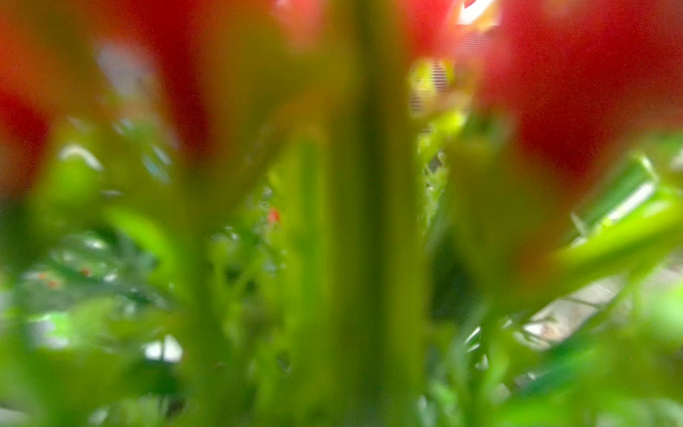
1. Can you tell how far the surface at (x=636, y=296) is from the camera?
Roughly 6.1 centimetres.
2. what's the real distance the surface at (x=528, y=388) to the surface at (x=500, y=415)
Roughly 0.9 centimetres.
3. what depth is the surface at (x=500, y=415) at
Roughly 6.1 centimetres.
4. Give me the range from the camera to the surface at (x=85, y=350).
Roughly 6.2 centimetres.
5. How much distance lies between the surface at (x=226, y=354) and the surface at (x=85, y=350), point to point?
Roughly 3.1 centimetres.
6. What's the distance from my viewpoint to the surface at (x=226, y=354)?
Roughly 6.2 centimetres.
